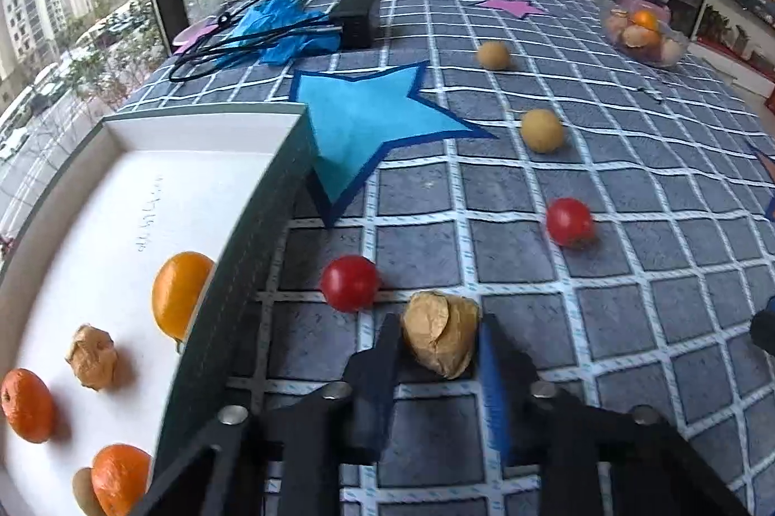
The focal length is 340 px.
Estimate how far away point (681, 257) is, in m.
0.15
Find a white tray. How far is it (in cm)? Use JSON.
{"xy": [262, 204], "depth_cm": 12.9}
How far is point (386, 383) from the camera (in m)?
0.08
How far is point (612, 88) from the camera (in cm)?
25.8
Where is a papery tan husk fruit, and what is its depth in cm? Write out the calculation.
Location: (442, 333)
Edges: (433, 370), (444, 294)
Apparent size = √((444 - 433)² + (370 - 294)²) = 77 px
Real size ≈ 2.6 cm
Depth = focal length · real size / apparent size = 340 · 2.6 / 77 = 11.5 cm
